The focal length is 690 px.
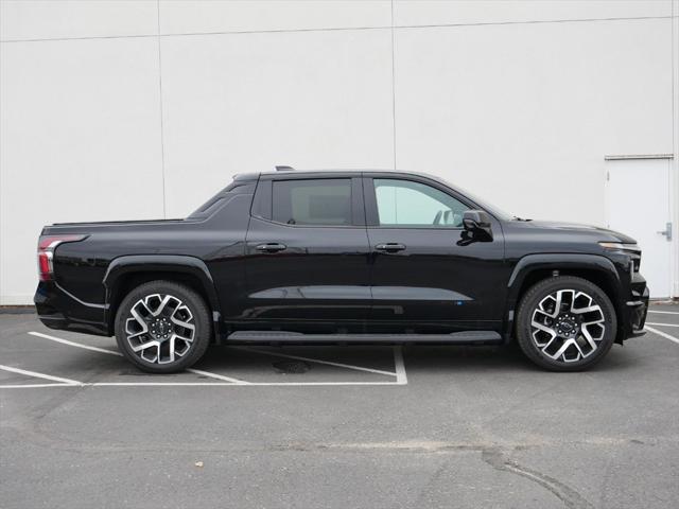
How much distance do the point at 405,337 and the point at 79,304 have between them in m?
2.91

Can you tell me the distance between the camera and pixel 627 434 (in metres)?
4.38

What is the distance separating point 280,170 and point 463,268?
6.37 feet

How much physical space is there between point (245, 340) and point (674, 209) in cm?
788

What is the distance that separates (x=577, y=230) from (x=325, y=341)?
2416 millimetres

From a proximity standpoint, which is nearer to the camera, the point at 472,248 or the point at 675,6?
the point at 472,248

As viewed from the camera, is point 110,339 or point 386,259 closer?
point 386,259

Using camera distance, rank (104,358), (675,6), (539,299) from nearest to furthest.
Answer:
(539,299)
(104,358)
(675,6)

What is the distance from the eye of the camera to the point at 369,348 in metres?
7.48

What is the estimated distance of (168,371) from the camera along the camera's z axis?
6172mm

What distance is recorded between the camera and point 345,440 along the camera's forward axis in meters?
4.33

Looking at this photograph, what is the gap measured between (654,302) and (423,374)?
20.7 ft

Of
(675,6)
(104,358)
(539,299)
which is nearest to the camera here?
(539,299)

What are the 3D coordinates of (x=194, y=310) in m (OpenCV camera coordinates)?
(-1.27, 0.49, 6.07)

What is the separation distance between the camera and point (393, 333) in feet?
19.9

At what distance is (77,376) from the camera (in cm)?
626

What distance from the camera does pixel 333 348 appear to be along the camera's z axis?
24.4ft

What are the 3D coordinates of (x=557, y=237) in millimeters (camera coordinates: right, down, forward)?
(1890, -152, 6020)

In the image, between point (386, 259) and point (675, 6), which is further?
point (675, 6)

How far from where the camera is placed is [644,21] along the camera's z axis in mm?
10812

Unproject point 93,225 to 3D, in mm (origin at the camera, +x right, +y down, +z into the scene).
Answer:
(-2212, -263, 6254)

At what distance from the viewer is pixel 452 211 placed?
6176 mm

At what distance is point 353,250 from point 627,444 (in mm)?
2696
